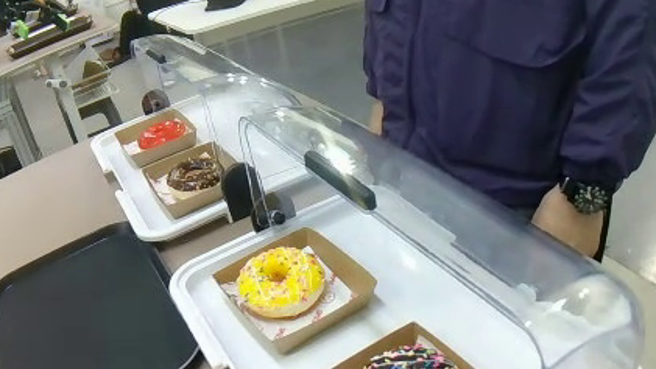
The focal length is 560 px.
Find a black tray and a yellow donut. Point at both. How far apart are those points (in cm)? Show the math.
Black tray: at (84, 329), depth ≈ 62.4 cm
Yellow donut: at (282, 282), depth ≈ 58.5 cm
Gap in the image plane ≈ 25.5 cm
Depth gap = 62.4 − 58.5 = 3.9 cm
Distance = √(gap in the image plane² + depth gap²) = √(25.5² + 3.9²) = 25.8 cm
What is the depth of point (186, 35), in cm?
179.5
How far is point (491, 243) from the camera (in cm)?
36.6
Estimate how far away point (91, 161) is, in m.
1.00
